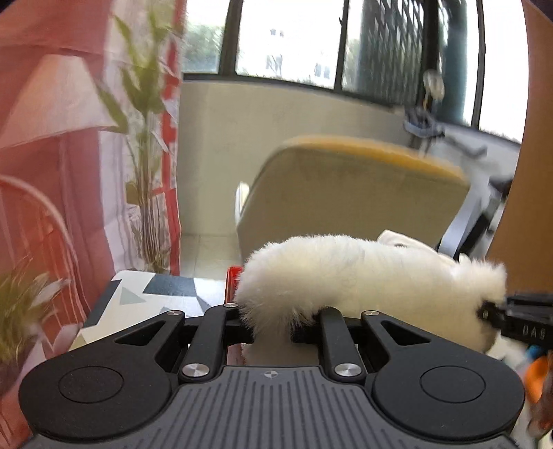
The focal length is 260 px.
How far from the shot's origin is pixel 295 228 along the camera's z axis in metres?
0.45

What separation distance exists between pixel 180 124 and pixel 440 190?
1.43 m

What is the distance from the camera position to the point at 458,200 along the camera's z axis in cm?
40.8

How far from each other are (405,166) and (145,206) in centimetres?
58.8

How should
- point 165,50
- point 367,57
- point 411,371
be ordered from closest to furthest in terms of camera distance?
point 411,371 < point 165,50 < point 367,57

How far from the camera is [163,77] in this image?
544 millimetres

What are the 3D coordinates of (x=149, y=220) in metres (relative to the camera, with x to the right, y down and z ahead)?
(-0.327, -0.038, 0.636)

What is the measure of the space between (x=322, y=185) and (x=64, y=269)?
43.5 centimetres

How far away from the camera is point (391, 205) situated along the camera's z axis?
396mm

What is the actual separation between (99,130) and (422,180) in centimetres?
55.5

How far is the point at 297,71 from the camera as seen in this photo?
1.45 metres

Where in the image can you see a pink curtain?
(52, 138)

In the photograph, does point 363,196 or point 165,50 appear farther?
point 165,50

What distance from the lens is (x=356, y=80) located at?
1532 mm

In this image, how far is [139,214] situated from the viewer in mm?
580

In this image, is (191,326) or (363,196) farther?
(363,196)

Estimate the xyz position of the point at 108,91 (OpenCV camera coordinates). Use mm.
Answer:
(-296, -258, 346)

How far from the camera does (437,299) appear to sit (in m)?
0.12

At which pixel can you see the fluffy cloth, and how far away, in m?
(346, 273), 0.113 m
